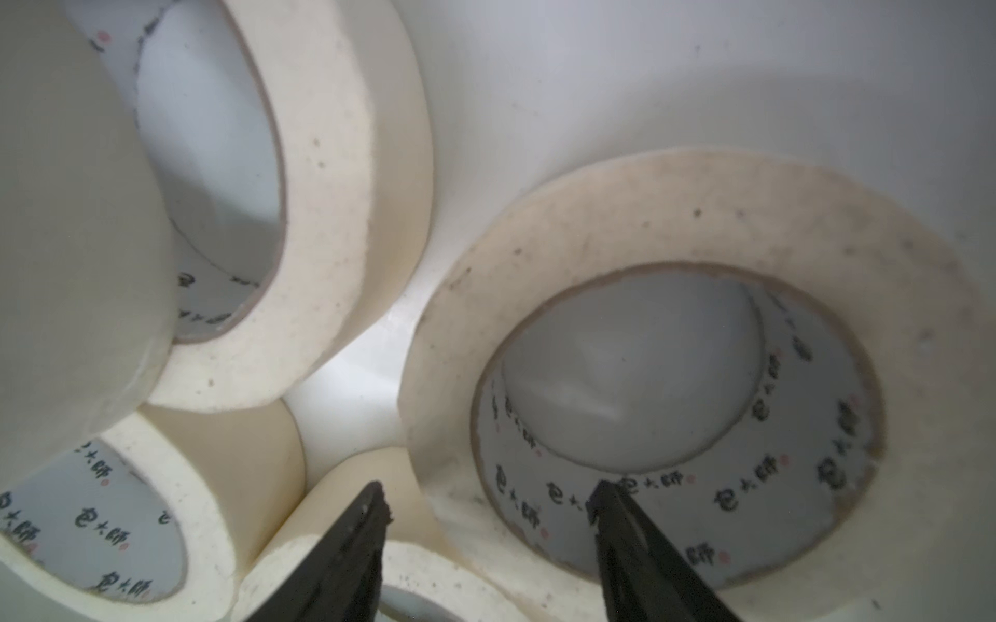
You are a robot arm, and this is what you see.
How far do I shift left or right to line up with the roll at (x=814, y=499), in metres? Right: 0.074 metres.
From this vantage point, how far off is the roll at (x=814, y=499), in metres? About 0.080 metres.
